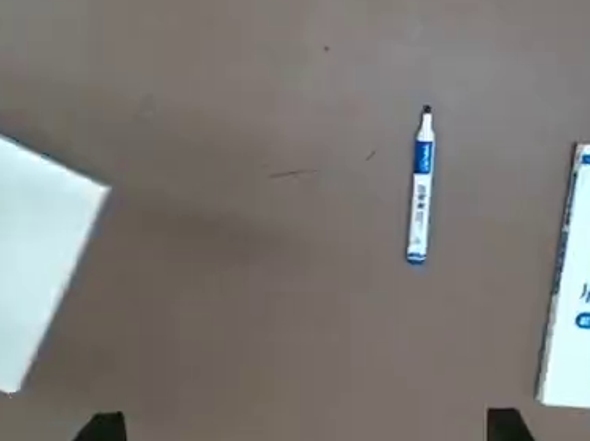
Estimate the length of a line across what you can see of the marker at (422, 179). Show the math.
Real size ≈ 13.7 cm
Edges: (416, 264), (428, 107)
Size in the image = √((428 − 416)² + (264 − 107)²) = 157 px
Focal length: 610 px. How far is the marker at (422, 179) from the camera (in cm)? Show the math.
Distance from the camera = focal length × real size ÷ size in the image = 610 × 13.7 ÷ 157 = 53.2 cm
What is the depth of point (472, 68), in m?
0.52
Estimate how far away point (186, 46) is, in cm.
51.2
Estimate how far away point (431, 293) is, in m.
0.55
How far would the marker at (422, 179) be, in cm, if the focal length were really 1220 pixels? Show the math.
Distance from the camera = focal length × real size ÷ size in the image = 1220 × 13.7 ÷ 157 = 106.5 cm
